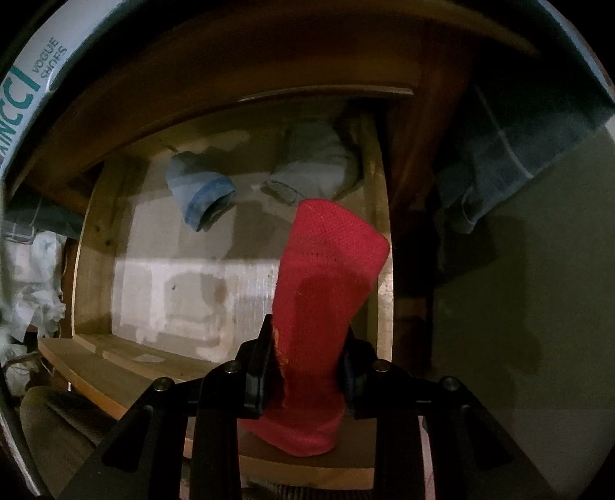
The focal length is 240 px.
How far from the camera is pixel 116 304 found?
0.249 m

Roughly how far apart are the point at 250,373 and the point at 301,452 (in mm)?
55

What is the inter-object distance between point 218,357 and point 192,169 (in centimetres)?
20.4

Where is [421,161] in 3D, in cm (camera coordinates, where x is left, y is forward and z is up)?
(-8.4, 14.8, 7.3)

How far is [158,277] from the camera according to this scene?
0.246m

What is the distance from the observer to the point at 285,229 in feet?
0.769

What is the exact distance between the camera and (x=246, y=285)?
0.749ft

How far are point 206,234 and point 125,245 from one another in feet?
0.483

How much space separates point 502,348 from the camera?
0.489 feet

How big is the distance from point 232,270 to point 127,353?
0.498ft

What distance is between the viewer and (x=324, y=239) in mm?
97

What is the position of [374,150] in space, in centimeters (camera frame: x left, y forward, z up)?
(-5.3, 16.5, 8.6)

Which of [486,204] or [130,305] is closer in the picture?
[486,204]

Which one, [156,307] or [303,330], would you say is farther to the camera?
[156,307]

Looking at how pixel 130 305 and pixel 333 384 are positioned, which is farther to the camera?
pixel 130 305

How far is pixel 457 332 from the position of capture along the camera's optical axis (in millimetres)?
241

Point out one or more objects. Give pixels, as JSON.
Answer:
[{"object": "open wooden drawer", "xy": [96, 239]}]

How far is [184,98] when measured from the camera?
95 mm
